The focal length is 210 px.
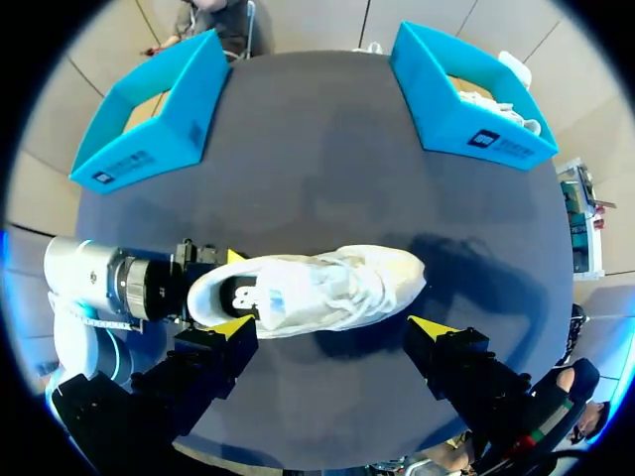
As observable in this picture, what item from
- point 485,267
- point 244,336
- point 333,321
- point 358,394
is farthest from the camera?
point 485,267

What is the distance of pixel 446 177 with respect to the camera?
1.079ft

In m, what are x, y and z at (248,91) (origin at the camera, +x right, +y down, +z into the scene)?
(-0.176, -0.323, 0.331)

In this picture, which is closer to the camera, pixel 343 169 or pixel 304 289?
pixel 304 289

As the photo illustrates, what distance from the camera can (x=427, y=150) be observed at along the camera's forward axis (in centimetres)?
33.3

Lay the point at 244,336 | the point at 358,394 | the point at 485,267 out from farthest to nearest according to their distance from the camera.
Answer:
the point at 485,267, the point at 358,394, the point at 244,336

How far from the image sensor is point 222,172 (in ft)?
1.00

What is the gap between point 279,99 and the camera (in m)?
0.33

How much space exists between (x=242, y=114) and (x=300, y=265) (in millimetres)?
332

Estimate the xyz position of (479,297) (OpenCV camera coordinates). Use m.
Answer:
(0.272, 0.100, 0.305)

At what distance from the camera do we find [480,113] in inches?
8.10

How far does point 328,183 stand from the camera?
1.024 ft

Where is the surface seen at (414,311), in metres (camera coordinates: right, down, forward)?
(0.129, 0.106, 0.295)

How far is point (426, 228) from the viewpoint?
1.027 feet

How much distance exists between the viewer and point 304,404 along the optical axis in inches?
10.43

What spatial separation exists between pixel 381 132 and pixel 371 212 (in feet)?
0.52

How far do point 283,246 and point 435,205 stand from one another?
25.5 centimetres

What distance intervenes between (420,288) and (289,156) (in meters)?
0.28

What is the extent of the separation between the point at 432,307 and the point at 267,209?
0.986ft

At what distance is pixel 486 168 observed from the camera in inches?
13.46

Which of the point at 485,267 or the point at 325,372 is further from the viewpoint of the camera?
the point at 485,267

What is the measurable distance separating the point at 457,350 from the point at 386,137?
1.175 feet

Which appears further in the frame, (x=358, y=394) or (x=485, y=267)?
(x=485, y=267)
